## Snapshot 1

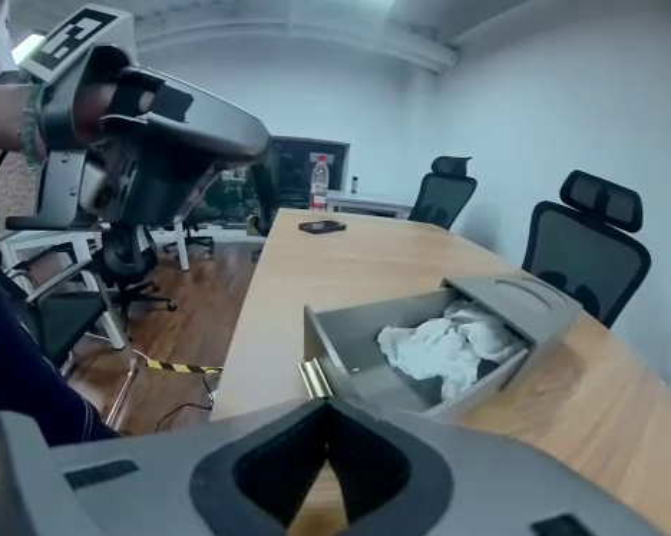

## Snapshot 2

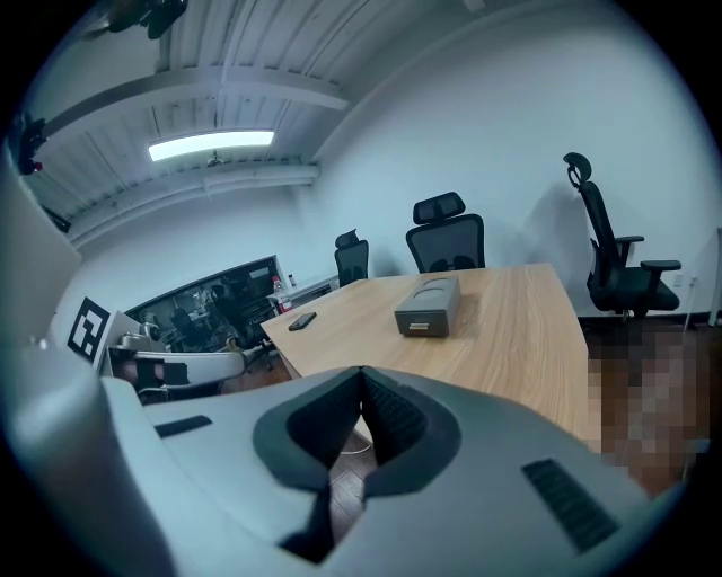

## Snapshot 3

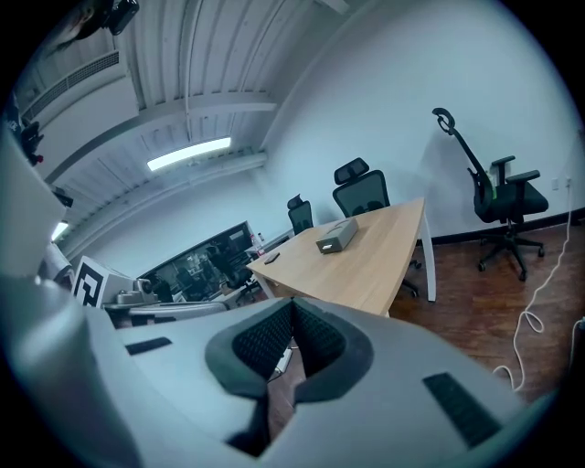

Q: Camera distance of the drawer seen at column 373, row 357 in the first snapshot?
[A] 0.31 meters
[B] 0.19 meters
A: B
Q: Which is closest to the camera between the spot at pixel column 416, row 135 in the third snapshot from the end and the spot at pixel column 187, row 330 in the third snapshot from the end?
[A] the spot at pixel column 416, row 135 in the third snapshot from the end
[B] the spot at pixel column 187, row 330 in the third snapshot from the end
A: B
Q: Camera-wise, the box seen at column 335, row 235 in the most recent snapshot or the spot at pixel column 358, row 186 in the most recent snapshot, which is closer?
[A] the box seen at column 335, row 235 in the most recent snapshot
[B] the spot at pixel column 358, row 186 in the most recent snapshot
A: A
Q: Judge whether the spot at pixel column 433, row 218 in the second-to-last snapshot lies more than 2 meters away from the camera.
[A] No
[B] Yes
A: A
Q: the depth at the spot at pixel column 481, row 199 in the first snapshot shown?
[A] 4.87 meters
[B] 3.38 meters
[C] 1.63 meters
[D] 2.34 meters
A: C
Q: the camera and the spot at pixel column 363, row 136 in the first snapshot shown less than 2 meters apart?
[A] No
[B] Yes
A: A
